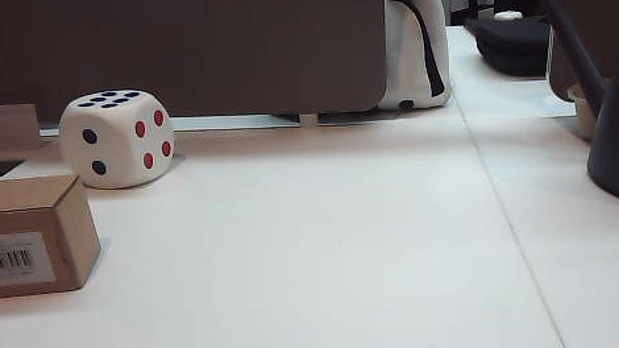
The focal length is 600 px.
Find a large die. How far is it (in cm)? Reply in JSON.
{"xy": [117, 136], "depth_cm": 57.9}
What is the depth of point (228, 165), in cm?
66.0
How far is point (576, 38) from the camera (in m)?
0.636
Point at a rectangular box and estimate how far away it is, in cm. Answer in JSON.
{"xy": [24, 233], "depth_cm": 41.8}
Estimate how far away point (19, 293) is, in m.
0.436
